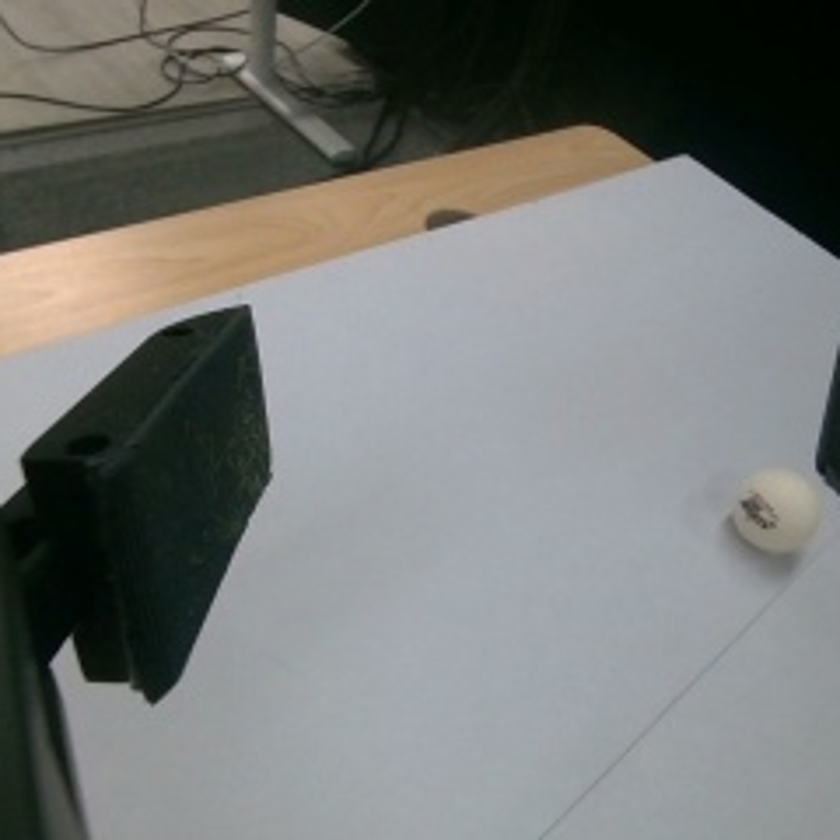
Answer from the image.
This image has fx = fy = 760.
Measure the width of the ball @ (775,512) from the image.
Looks like 0.038 metres.

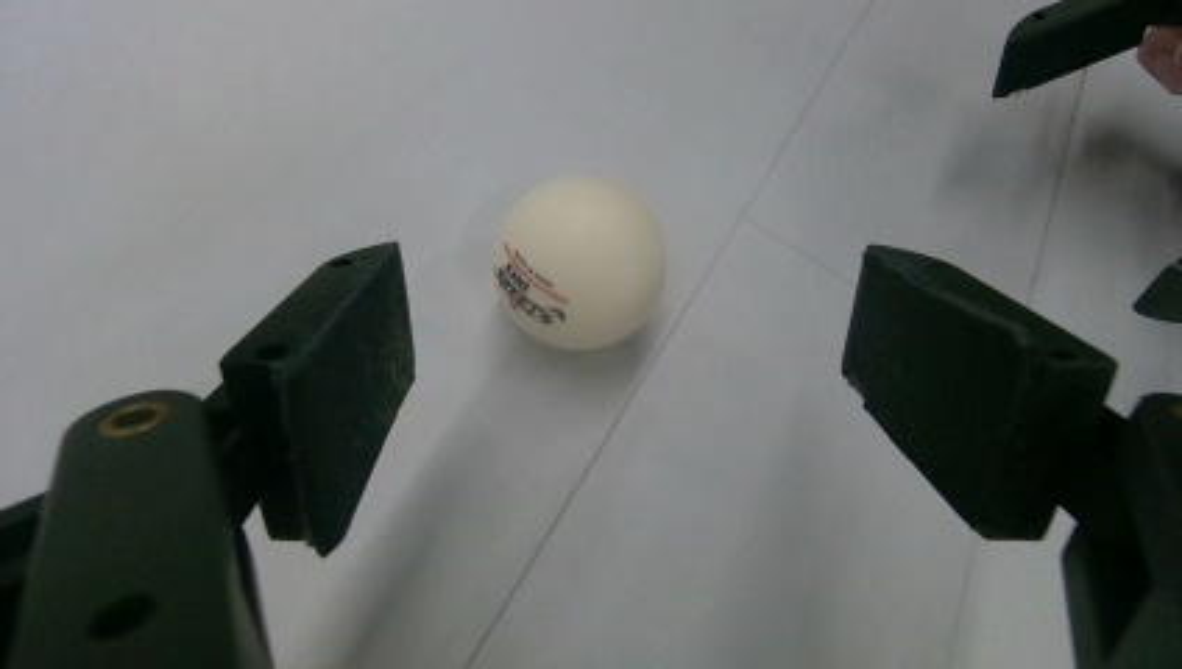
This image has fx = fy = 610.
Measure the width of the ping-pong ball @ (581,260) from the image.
Looks like 0.037 metres.

